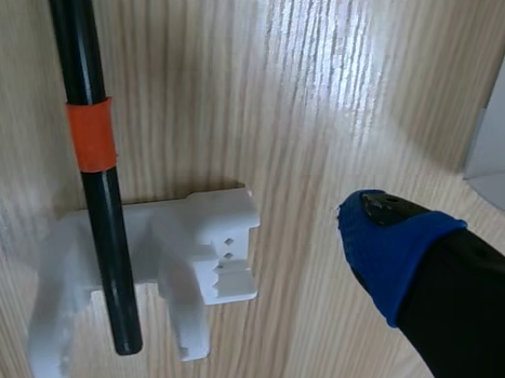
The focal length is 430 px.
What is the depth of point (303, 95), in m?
0.163
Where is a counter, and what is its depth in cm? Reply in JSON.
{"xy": [330, 63], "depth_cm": 15.7}
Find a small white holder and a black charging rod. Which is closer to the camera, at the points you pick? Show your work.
Small white holder: pixel (204, 246), depth: about 16.1 cm
Black charging rod: pixel (88, 73), depth: about 11.7 cm
Depths: 11.7 < 16.1
Closer: black charging rod
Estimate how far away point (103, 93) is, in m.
0.123
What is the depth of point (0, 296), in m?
0.188
